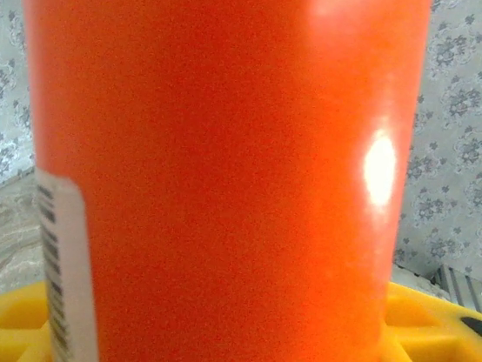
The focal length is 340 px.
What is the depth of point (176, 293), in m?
0.048
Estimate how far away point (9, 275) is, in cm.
42.0
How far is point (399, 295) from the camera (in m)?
0.070
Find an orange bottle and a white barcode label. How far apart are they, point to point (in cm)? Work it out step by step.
Orange bottle: at (224, 90), depth ≈ 4.3 cm
White barcode label: at (61, 207), depth ≈ 4.9 cm
Offset in the image plane ≈ 2.8 cm
Depth offset = 4.9 − 4.3 = 0.6 cm
Straight-line distance = √(offset in the image plane² + depth offset²) = √(2.8² + 0.6²) = 2.9 cm
